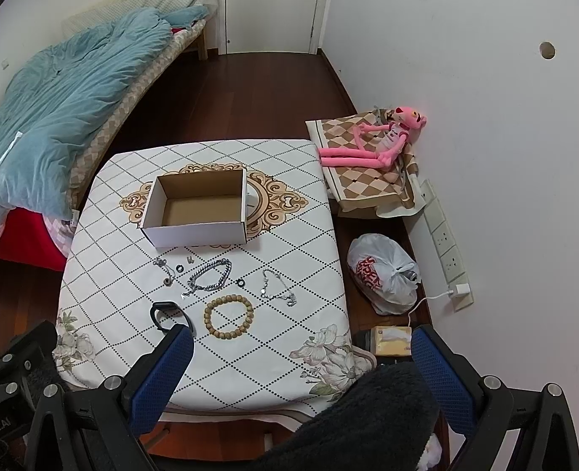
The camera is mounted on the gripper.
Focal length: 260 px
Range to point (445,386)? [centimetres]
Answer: 6.7 centimetres.
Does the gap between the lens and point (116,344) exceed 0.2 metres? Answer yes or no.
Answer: Yes.
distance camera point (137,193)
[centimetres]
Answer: 51.1 centimetres.
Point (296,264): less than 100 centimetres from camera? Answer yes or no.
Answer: Yes.
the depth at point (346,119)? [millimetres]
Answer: 1016 millimetres.
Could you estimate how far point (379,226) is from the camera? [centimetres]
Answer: 100.5 centimetres.
